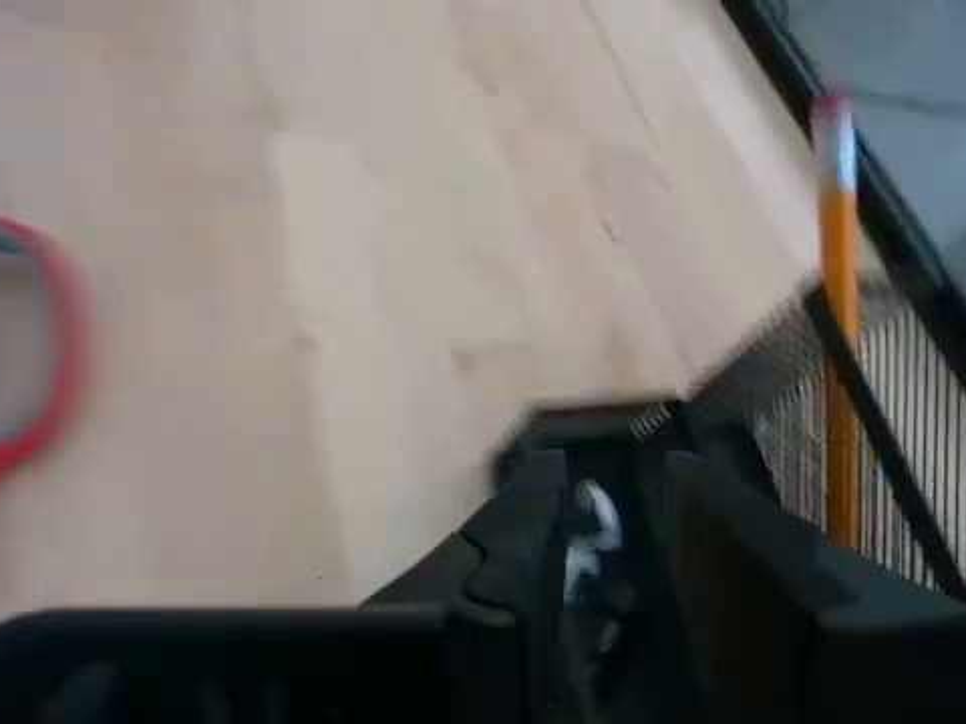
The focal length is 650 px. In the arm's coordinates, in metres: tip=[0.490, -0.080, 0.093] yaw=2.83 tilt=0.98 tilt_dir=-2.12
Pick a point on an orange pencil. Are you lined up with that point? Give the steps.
Orange pencil: at (840, 302)
Going straight down, the gripper lands at: (474, 605)
Error right in the picture ≈ 0.061 m
Error up in the picture ≈ 0.053 m
Picture right, in the arm's axes = (cos(yaw), sin(yaw)) = (cos(2.83), sin(2.83)) = (-0.952, 0.307)
Picture up, in the arm's axes = (-sin(yaw), cos(yaw)) = (-0.307, -0.952)
Move = error right × picture right + error up × picture up = 0.061 × (-0.952, 0.307) + 0.053 × (-0.307, -0.952) = (-0.074, -0.032) m
Target = tip + move = (0.490, -0.080) + (-0.074, -0.032) = (0.416, -0.112) m
Length of the move = √((-0.074)² + (-0.032)²) = 0.081 m
Lined up (within 0.02 m)? 0.081 ≥ 0.02, so no
